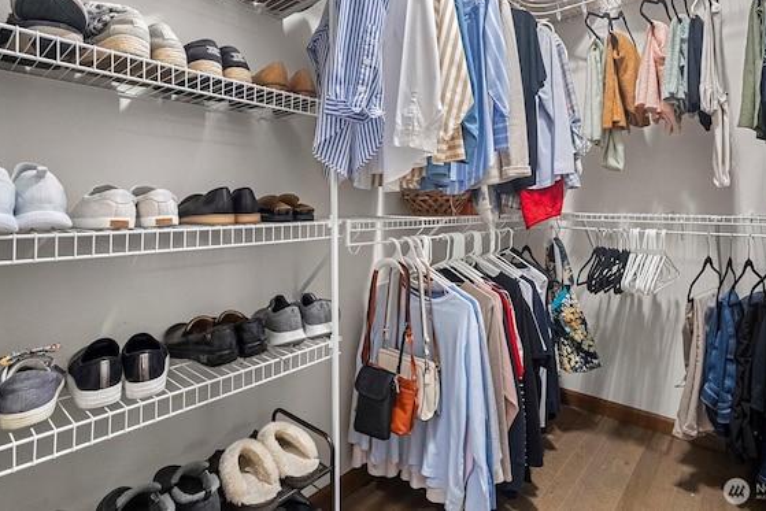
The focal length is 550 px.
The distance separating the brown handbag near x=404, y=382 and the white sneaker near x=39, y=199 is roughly 114cm.
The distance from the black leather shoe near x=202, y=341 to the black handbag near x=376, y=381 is 58cm.
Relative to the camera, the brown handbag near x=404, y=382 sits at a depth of 178cm.
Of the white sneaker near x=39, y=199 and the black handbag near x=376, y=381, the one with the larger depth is the black handbag.
